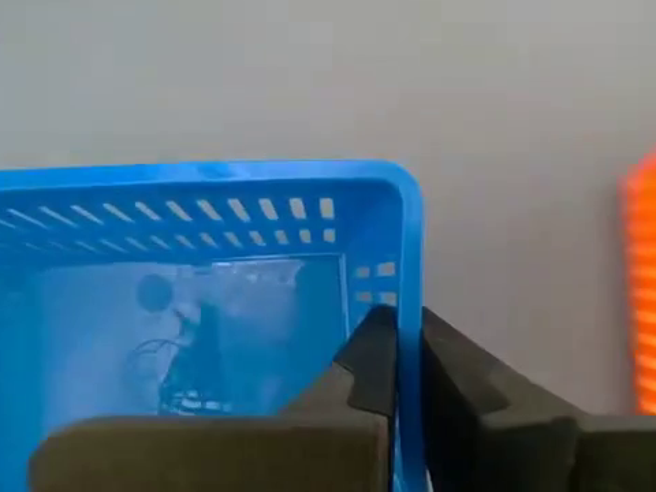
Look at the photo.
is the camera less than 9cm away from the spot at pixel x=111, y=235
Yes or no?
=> no
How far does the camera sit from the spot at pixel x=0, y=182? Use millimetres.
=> Looks like 97mm.
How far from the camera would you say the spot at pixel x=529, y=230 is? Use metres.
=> The spot at pixel x=529, y=230 sits about 0.154m away.
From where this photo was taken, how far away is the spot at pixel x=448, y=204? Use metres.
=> The depth is 0.154m.
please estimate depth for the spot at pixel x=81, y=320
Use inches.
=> I'd say 6.0in.
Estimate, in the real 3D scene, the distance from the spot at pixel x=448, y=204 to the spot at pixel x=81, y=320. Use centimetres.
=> roughly 13.1cm
